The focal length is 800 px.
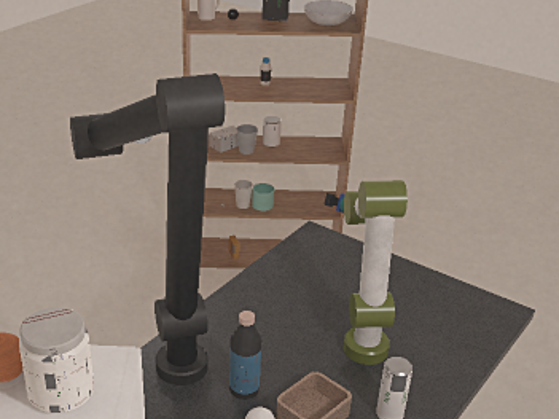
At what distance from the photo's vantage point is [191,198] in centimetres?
134.3

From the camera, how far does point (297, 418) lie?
150.4 centimetres

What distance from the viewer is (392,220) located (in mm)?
1592

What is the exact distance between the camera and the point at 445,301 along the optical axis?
1916 millimetres

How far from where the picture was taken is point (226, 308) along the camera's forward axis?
184.8 cm

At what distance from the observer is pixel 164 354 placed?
1.65 meters

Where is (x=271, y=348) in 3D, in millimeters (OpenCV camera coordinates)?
(-18, 305, 1737)

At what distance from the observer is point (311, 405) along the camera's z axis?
1.59 metres

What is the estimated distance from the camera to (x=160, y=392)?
1598 mm

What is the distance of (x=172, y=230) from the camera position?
1396mm
